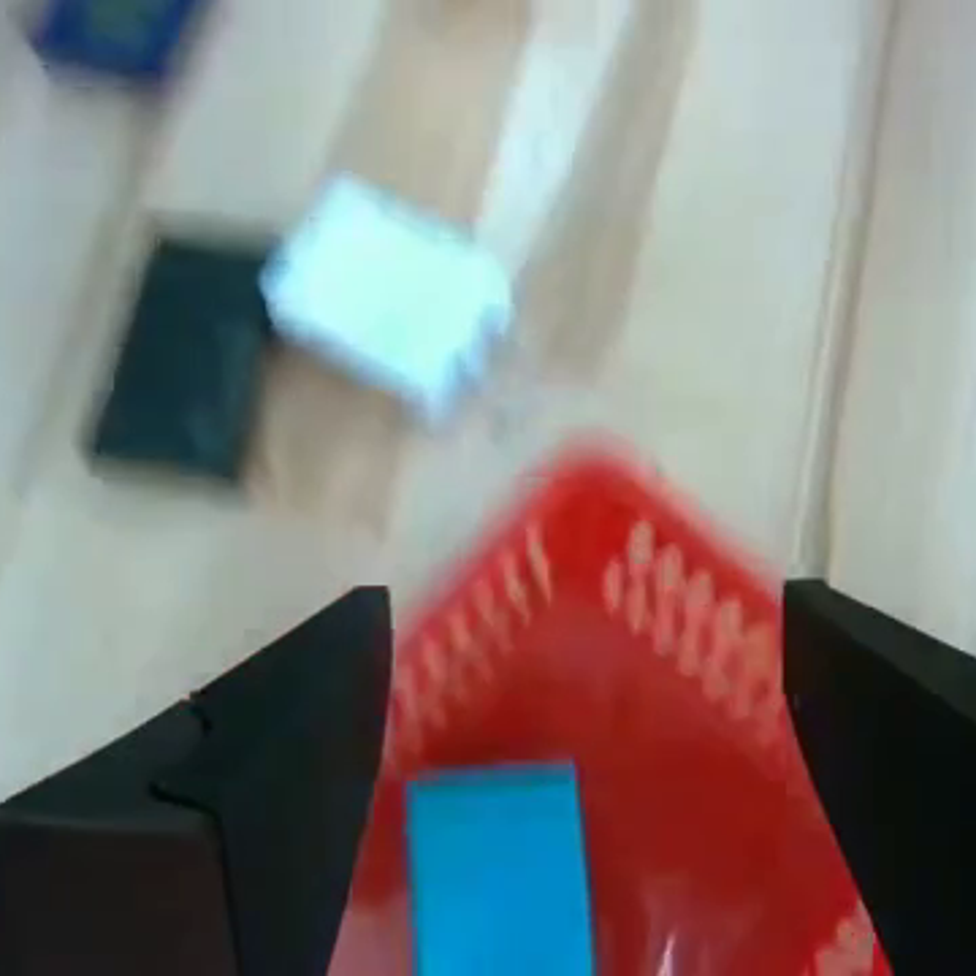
> I'd like the distance from the camera to the bright blue block located at (492, 822). A rough figure will do.
18 centimeters
> Does the white charger cube located at (383, 286) appear on the left or right relative to the tool tip?
left
> Would the gripper still be short of the white charger cube located at (383, 286) after advancing 20 centimeters in the direction it points? Reply YES or NO.
NO
> What vertical offset, in the gripper frame, lies between the bright blue block located at (492, 822) and the gripper's approach axis? A rough figure will do.
7 centimeters down
> Is the bright blue block located at (492, 822) located on the left relative to the gripper in this image? Reply YES or NO.
YES
